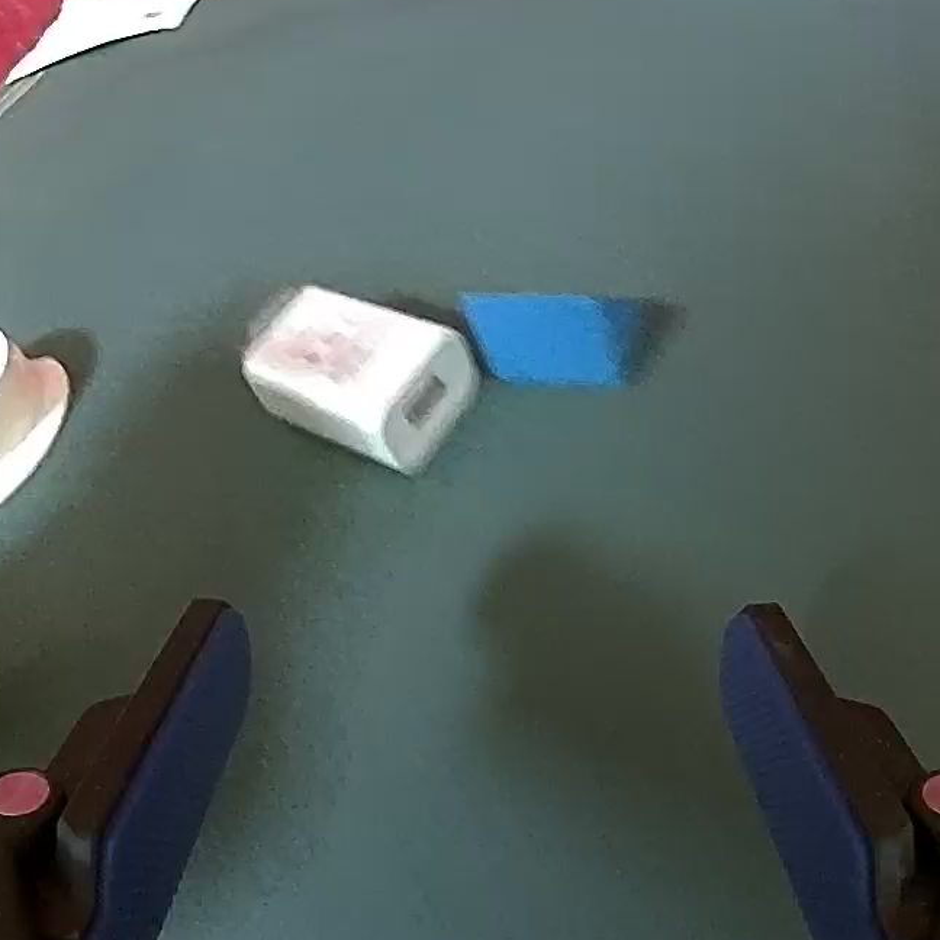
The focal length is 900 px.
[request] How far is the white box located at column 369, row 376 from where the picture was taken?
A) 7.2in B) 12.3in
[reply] A)
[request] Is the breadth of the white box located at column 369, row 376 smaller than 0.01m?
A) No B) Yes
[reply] A)
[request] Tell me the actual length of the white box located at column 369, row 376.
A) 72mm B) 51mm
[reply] B)
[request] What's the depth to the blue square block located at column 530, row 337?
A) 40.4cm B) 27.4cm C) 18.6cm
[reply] C)
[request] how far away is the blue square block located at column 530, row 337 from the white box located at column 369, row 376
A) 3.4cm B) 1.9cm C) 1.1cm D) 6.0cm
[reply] A)
